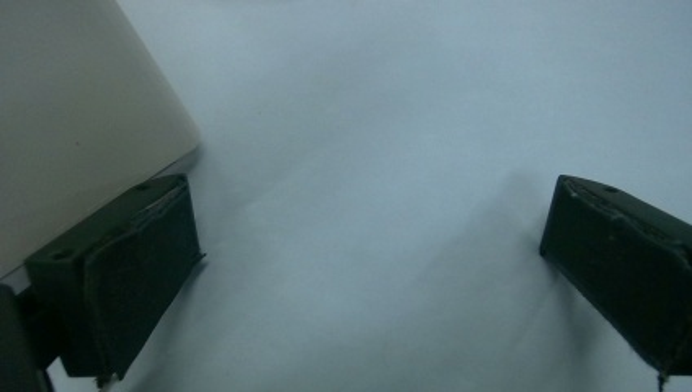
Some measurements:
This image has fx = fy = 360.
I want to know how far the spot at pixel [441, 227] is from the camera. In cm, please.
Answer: 10.1 centimetres
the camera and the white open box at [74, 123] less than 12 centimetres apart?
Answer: yes
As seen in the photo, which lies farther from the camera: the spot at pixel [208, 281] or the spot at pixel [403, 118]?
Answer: the spot at pixel [403, 118]
